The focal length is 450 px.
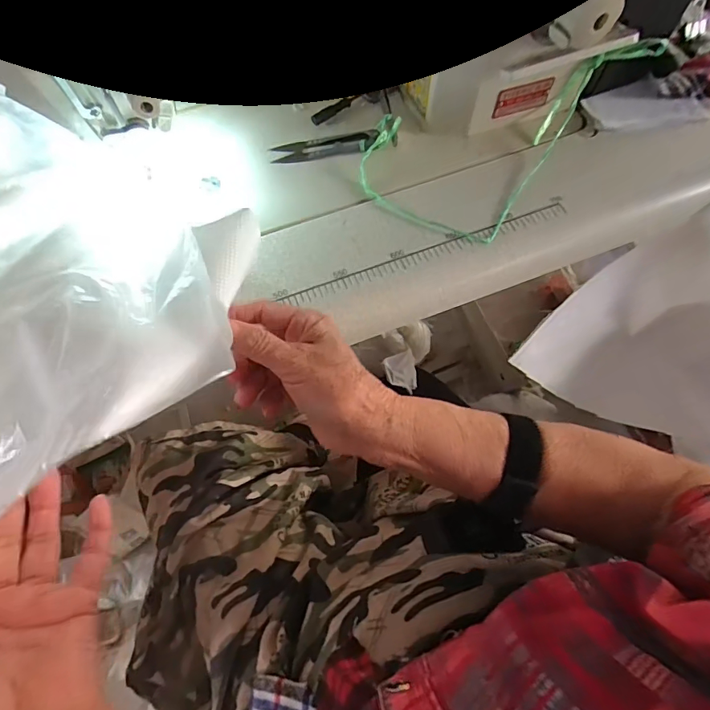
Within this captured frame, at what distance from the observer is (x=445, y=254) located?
1.185ft

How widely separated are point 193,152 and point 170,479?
13.19 inches

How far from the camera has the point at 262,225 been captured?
38.1 centimetres

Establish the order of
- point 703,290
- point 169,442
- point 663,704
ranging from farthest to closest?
point 169,442 → point 703,290 → point 663,704

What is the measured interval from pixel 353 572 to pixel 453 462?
0.183 metres

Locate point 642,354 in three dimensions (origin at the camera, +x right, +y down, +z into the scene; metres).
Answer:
(0.318, 0.000, 0.496)

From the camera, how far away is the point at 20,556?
24.9 cm

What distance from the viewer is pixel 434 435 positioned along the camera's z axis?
0.272 meters

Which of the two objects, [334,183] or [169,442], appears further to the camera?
[169,442]

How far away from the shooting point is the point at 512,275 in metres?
0.375

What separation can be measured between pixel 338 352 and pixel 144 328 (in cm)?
10.8

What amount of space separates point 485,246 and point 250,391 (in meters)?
0.217

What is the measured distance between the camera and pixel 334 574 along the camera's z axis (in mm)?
397

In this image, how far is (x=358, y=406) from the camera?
0.859 ft

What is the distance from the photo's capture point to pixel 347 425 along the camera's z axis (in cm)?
26.4

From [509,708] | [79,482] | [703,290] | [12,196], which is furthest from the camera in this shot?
[79,482]

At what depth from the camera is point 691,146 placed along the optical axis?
39.5 cm

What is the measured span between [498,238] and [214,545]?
15.44 inches

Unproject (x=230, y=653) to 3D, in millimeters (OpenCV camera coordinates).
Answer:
(-107, 258, 387)

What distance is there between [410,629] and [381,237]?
0.287 meters

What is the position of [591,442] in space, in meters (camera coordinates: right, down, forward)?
(0.151, 0.056, 0.286)

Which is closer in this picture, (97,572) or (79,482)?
(97,572)

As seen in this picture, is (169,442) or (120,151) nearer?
(120,151)
